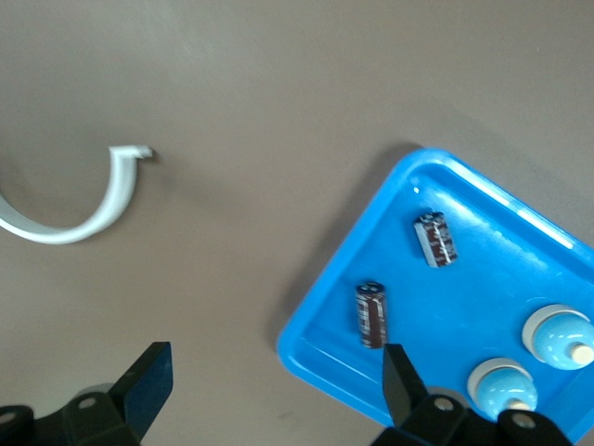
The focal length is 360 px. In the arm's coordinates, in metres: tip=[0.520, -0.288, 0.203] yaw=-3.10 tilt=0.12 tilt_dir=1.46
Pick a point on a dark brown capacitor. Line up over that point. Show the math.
Dark brown capacitor: pixel (369, 293)
Spot straight below the gripper: (293, 245)
Error right in the picture ≈ 0.074 m
Error up in the picture ≈ -0.041 m
Picture right, in the arm's axes = (cos(yaw), sin(yaw)) = (cos(-3.10), sin(-3.10)) = (-0.999, -0.042)
Picture up, in the arm's axes = (-sin(yaw), cos(yaw)) = (0.042, -0.999)
Move = error right × picture right + error up × picture up = 0.074 × (-0.999, -0.042) + (-0.041) × (0.042, -0.999) = (-0.076, 0.038) m
Goal = tip + move = (0.520, -0.288) + (-0.076, 0.038) = (0.444, -0.250) m
Length of the move = √((-0.076)² + 0.038²) = 0.085 m
Lined up to begin with (within 0.02 m)? 0.085 ≥ 0.02, so no
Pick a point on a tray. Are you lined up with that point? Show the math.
Tray: pixel (458, 315)
Spot straight below the gripper: (293, 245)
Error right in the picture ≈ 0.174 m
Error up in the picture ≈ -0.078 m
Picture right, in the arm's axes = (cos(yaw), sin(yaw)) = (cos(-3.10), sin(-3.10)) = (-0.999, -0.042)
Picture up, in the arm's axes = (-sin(yaw), cos(yaw)) = (0.042, -0.999)
Move = error right × picture right + error up × picture up = 0.174 × (-0.999, -0.042) + (-0.078) × (0.042, -0.999) = (-0.177, 0.071) m
Goal = tip + move = (0.520, -0.288) + (-0.177, 0.071) = (0.343, -0.217) m
Length of the move = √((-0.177)² + 0.071²) = 0.191 m
Lined up (within 0.02 m)? 0.191 ≥ 0.02, so no
